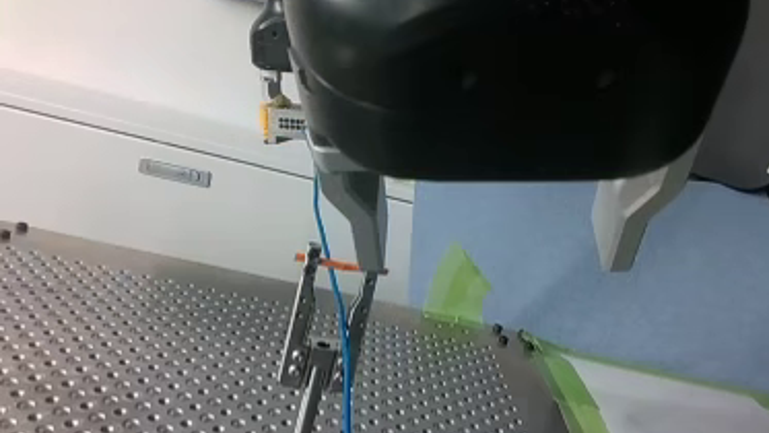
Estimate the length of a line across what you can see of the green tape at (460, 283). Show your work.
Actual span: about 6.5 cm
Edge pixels: (434, 278), (486, 291)
Span in pixels = sqrt((486 - 434)^2 + (291 - 278)^2) = 54 px
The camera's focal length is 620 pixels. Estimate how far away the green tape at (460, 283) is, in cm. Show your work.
Depth = focal length * actual span / span in pixels = 620 * 6.5 / 54 = 74.6 cm
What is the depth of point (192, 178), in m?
1.088
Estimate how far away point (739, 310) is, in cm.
93.8
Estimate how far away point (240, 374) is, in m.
0.470
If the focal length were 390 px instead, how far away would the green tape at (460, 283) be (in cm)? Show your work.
Depth = focal length * actual span / span in pixels = 390 * 6.5 / 54 = 46.9 cm
